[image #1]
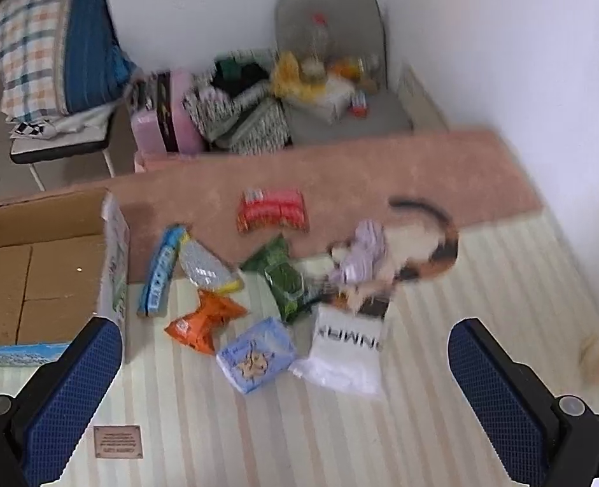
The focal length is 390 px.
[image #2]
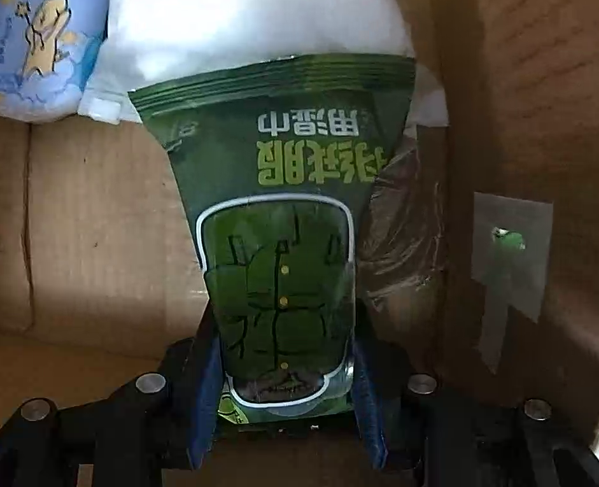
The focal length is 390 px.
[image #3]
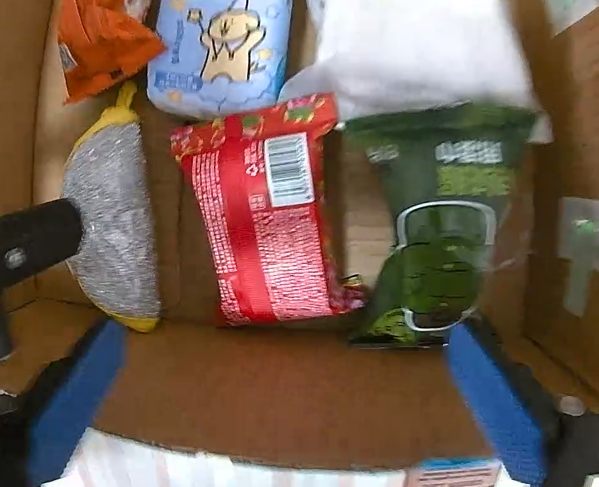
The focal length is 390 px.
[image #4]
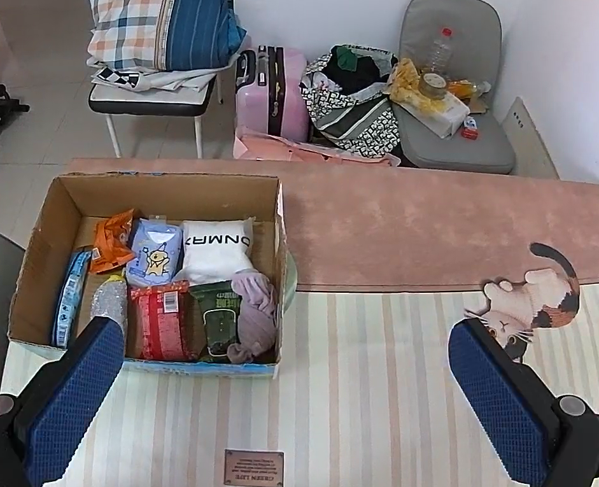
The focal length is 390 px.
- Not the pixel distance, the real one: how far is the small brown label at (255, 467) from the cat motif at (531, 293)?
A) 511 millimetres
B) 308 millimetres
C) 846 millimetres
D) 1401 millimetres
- A
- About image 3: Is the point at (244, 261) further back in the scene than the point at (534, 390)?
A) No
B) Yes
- B
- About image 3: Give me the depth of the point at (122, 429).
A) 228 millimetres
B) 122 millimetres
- B
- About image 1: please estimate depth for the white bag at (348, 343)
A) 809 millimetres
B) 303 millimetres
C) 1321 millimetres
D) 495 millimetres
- D
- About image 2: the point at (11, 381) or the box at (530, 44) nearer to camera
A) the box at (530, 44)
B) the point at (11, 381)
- A
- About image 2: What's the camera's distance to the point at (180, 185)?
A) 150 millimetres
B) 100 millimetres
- B
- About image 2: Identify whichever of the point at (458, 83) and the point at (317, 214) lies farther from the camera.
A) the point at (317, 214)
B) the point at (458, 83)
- B
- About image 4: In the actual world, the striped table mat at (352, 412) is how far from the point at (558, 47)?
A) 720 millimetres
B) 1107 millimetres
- B
